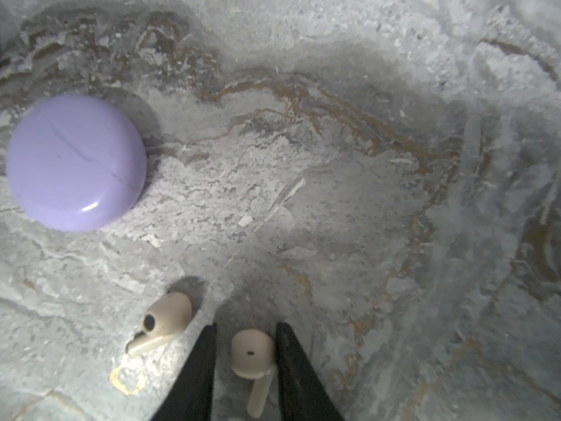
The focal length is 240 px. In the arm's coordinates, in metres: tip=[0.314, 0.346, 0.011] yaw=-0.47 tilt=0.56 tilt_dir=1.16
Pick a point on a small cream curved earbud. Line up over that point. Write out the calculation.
Small cream curved earbud: at (253, 348)
Going straight down, the gripper lands at: (244, 338)
Offset right in the image ≈ 0.004 m
Offset up in the image ≈ -0.001 m
Image right, in the arm's axes = (cos(yaw), sin(yaw)) = (cos(-0.47), sin(-0.47)) = (0.892, -0.453)
Image up, in the arm's axes = (-sin(yaw), cos(yaw)) = (0.453, 0.892)
Move = offset right * image right + offset up * image up = 0.004 * (0.892, -0.453) + (-0.001) * (0.453, 0.892) = (0.003, -0.003) m
New position = tip + move = (0.314, 0.346) + (0.003, -0.003) = (0.317, 0.343) m
Length of the move = sqrt(0.003^2 + (-0.003)^2) = 0.004 m
Already lined up (within 0.02 m)? 0.004 < 0.02, so yes
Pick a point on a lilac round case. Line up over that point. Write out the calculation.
Lilac round case: at (75, 152)
Going straight down, the gripper lands at: (244, 338)
Offset right in the image ≈ -0.061 m
Offset up in the image ≈ 0.068 m
Image right, in the arm's axes = (cos(yaw), sin(yaw)) = (cos(-0.47), sin(-0.47)) = (0.892, -0.453)
Image up, in the arm's axes = (-sin(yaw), cos(yaw)) = (0.453, 0.892)
Move = offset right * image right + offset up * image up = -0.061 * (0.892, -0.453) + 0.068 * (0.453, 0.892) = (-0.024, 0.088) m
New position = tip + move = (0.314, 0.346) + (-0.024, 0.088) = (0.290, 0.434) m
Length of the move = sqrt((-0.024)^2 + 0.088^2) = 0.091 m
Already lined up (within 0.02 m)? 0.091 >= 0.02, so no
